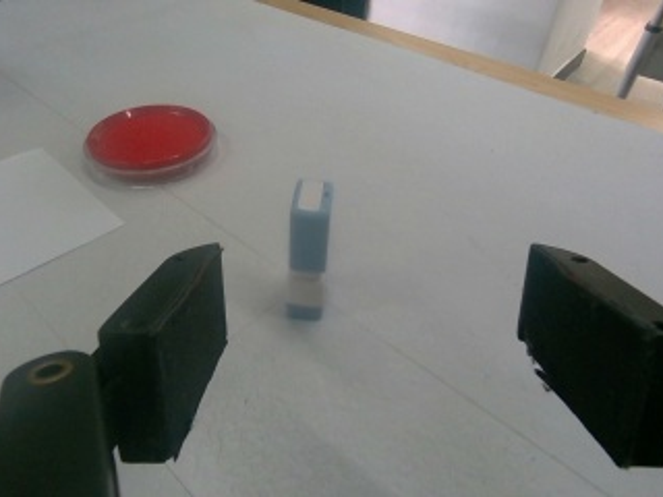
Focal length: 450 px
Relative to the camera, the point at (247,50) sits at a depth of 42.8 cm.
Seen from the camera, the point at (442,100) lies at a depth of 36.6 cm.
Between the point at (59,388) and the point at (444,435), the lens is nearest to the point at (59,388).
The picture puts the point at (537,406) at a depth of 17.6 cm.
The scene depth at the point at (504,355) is 19.3 cm.
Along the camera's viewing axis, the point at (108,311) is 20.0 cm out.
